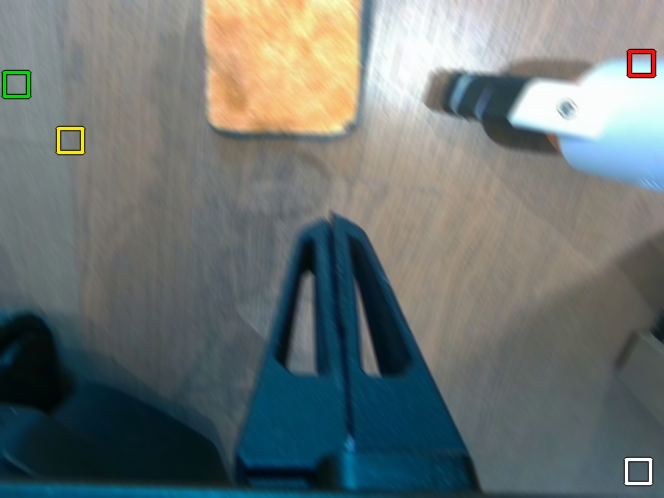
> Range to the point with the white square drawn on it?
Approx. 570 millimetres
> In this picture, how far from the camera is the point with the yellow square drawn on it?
Approx. 402 millimetres
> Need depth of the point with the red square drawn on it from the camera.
Approx. 278 millimetres
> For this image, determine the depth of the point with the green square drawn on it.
Approx. 382 millimetres
